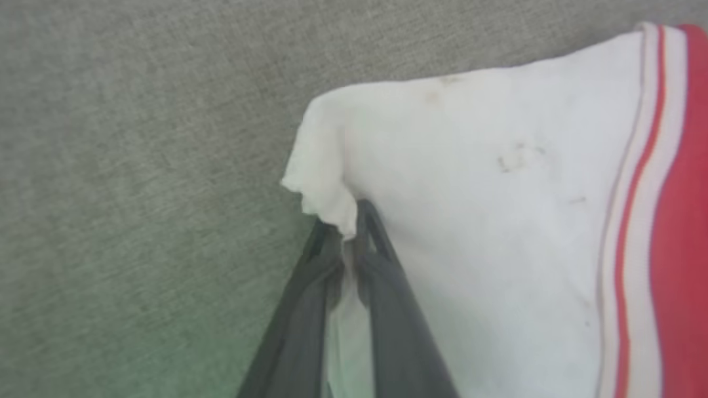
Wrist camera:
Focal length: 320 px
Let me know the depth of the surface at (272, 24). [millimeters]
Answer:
Close to 90 mm.
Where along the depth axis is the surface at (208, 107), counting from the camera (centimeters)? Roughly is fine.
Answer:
It's roughly 9 cm from the lens.
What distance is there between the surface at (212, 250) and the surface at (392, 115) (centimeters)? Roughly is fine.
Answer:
Straight line: 6 cm.
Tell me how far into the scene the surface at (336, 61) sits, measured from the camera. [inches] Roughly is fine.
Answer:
That's 4 in.
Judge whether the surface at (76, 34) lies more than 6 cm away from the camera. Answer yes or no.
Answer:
yes
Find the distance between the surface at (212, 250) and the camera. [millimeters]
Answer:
I'd estimate 89 mm.
